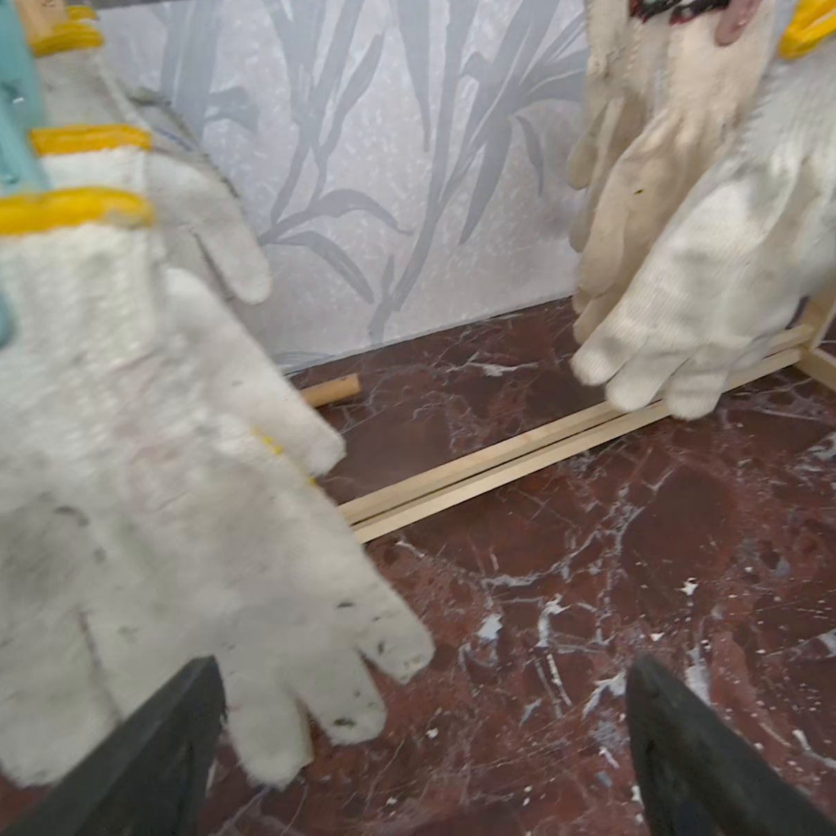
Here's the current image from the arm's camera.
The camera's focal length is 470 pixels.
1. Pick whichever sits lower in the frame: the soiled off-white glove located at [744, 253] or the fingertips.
The fingertips.
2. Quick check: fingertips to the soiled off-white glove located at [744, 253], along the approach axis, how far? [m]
0.181 m.
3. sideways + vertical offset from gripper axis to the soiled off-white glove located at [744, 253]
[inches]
6.4 in right, then 2.0 in up.
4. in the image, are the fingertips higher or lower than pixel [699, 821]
Higher.
